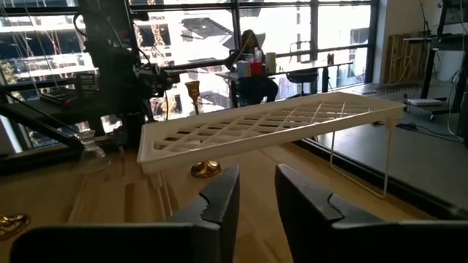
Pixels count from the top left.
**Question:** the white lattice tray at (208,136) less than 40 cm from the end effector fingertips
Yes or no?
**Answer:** yes

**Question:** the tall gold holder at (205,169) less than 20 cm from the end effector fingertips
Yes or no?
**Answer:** no

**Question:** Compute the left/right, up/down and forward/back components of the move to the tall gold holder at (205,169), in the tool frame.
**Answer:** left: 8.2 cm / down: 20.0 cm / forward: 35.5 cm

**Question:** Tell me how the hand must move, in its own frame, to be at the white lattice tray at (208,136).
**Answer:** left: 4.9 cm / down: 5.6 cm / forward: 18.4 cm

